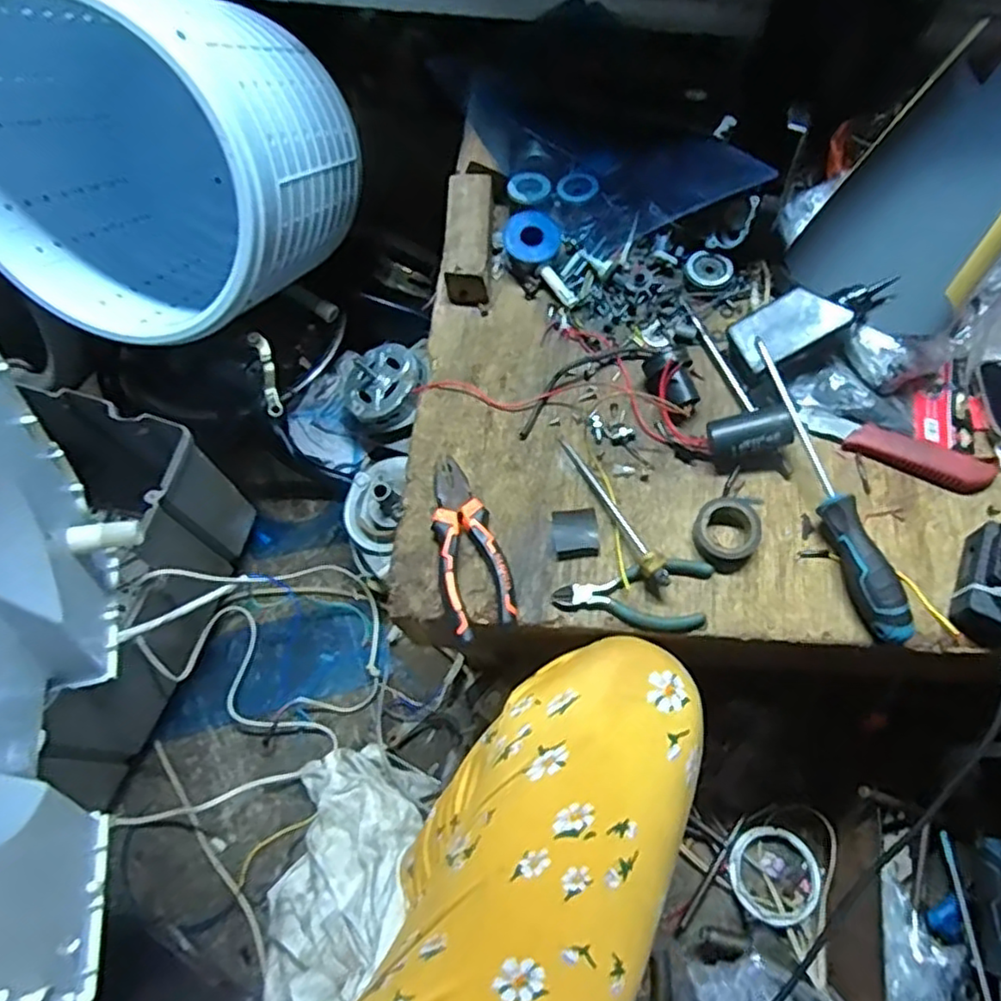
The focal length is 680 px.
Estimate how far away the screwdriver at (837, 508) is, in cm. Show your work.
Edge pixels: (756, 342), (906, 642)
Actual size across the line of sight ≈ 26.0 cm
Size in the image = √((906 - 756)² + (642 - 342)²) = 335 px
Depth = focal length × actual size / size in the image = 680 × 26.0 / 335 = 52.8 cm
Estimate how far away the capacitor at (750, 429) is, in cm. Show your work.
Edge pixels: (707, 447), (794, 425)
Actual size across the line of sight ≈ 7.2 cm
Size in the image = √((794 - 707)² + (447 - 425)²) = 90 px
Depth = focal length × actual size / size in the image = 680 × 7.2 / 90 = 54.4 cm
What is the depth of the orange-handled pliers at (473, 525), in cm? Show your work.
Edge pixels: (443, 460), (503, 625)
Actual size across the line of sight ≈ 13.6 cm
Size in the image = √((503 - 443)² + (625 - 460)²) = 176 px
Depth = focal length × actual size / size in the image = 680 × 13.6 / 176 = 52.5 cm
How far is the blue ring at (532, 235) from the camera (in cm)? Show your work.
Edge pixels: (502, 239), (562, 239)
Actual size across the line of sight ≈ 5.6 cm
Size in the image = 562 - 502 = 60 px
Depth = focal length × actual size / size in the image = 680 × 5.6 / 60 = 63.5 cm
